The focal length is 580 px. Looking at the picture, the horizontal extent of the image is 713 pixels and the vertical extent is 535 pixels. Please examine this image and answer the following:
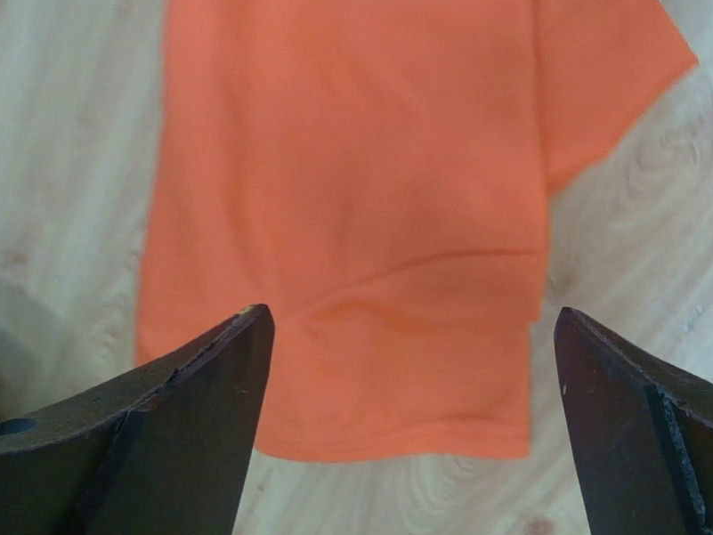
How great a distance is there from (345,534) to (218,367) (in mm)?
255

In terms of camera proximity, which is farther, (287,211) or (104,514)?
(287,211)

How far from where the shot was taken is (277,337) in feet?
1.033

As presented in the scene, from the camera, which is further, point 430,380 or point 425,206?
point 430,380

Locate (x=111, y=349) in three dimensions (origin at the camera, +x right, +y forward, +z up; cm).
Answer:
(-14.8, 37.1, -5.0)

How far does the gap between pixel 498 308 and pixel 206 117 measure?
180mm

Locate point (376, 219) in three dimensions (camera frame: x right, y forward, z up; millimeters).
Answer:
(10, 278, 23)

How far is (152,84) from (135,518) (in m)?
0.286

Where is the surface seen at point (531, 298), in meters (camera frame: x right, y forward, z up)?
(0.079, 0.254, -0.014)

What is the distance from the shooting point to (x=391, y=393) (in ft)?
0.976

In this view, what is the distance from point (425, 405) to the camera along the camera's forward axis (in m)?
0.290

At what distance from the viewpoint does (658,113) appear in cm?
22.6

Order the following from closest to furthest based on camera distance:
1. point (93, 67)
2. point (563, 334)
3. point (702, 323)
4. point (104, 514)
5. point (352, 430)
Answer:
point (104, 514)
point (563, 334)
point (702, 323)
point (352, 430)
point (93, 67)

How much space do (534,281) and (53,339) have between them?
1.004 feet

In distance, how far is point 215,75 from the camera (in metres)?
0.300

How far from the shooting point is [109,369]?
0.375 metres

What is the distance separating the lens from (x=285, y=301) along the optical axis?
0.307m

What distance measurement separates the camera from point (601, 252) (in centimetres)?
24.6

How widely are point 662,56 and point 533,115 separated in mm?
56

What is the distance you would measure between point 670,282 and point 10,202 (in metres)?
0.381

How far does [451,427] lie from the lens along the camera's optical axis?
0.286 meters

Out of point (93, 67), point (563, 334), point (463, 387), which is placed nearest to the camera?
point (563, 334)
